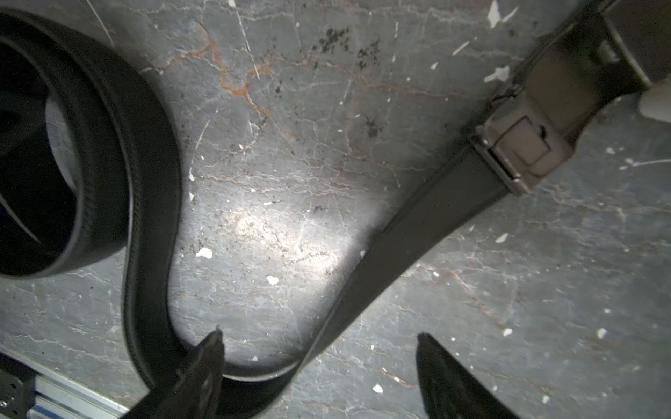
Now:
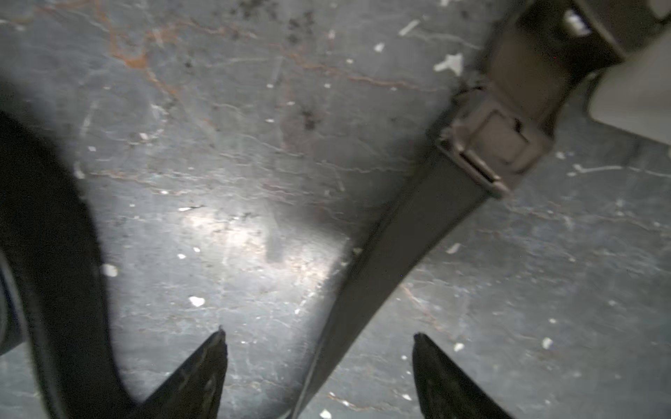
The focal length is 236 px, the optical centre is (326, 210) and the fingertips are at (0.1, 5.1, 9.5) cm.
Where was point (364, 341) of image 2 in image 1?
[415, 322]
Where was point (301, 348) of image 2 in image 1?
[357, 325]
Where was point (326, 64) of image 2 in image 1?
[388, 82]
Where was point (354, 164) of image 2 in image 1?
[409, 164]
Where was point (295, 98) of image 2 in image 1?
[361, 112]
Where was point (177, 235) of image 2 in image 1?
[260, 224]
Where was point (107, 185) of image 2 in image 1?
[211, 185]
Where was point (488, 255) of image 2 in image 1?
[537, 245]
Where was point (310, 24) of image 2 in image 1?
[376, 52]
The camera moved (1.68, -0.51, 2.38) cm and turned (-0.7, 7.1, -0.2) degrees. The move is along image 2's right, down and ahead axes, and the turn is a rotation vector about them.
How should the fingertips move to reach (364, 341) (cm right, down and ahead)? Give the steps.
In image 1: (415, 322)
Lens distortion: small
Without the rotation = (415, 322) rotated by (0.7, -7.1, 0.2) degrees = (382, 315)
Shift in y = 315 − 341 = -26 px
Pixels from centre = 315 − 210 = 105 px
Depth = (focal length × move down − pixels from centre × move ahead) / shift = (236 × (-0.51) − 105 × 2.38) / (-26) = (-120.36 − 249.9) / (-26) = -370.26 / (-26) = 14.2 cm
Right of the camera ≈ 2.3 cm
Down from the camera ≈ 7.4 cm
Offset = (right, down, depth) − fingertips = (2.3, 7.4, 14.2) − (0.1, 5.1, 9.5) = (2.2, 2.3, 4.7) cm
Between the fingers? no
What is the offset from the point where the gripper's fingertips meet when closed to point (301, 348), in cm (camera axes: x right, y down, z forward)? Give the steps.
In image 1: (357, 325)
Lens distortion: small
Without the rotation = (357, 325) rotated by (0.7, -7.1, 0.2) degrees = (327, 321)
Shift in y = 321 − 348 = -27 px
Pixels from centre = 321 − 210 = 111 px
Depth = (focal length × move down − pixels from centre × move ahead) / shift = (236 × (-0.51) − 111 × 2.38) / (-27) = (-120.36 − 264.18) / (-27) = -384.54 / (-27) = 14.2 cm
Right of the camera ≈ -1.5 cm
Down from the camera ≈ 7.8 cm
Offset = (right, down, depth) − fingertips = (-1.5, 7.8, 14.2) − (0.1, 5.1, 9.5) = (-1.6, 2.7, 4.7) cm
Between the fingers? no
